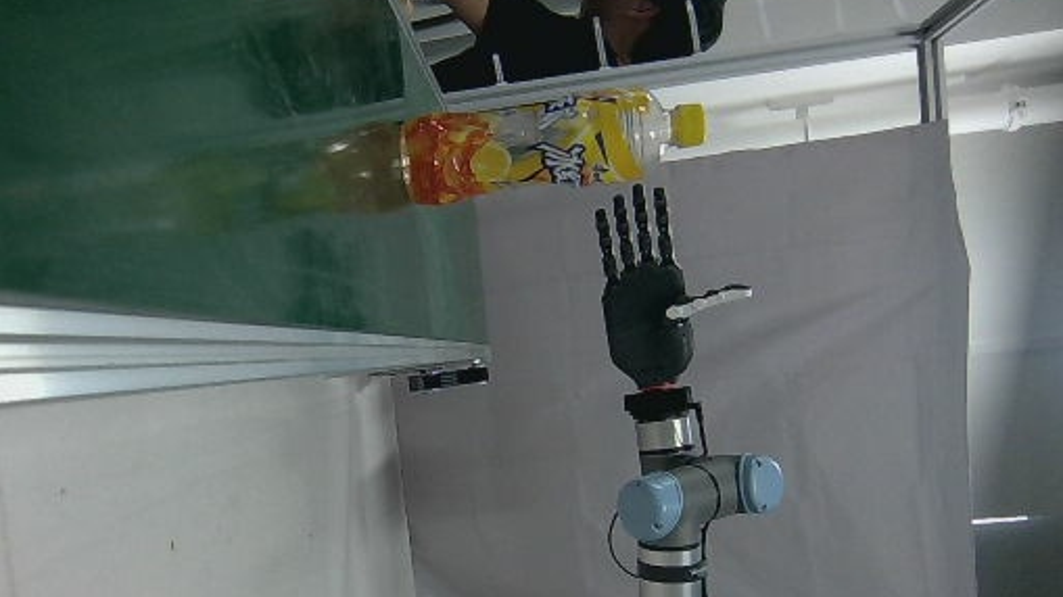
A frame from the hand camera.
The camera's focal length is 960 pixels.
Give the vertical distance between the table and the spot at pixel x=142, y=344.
Its height is 0mm.

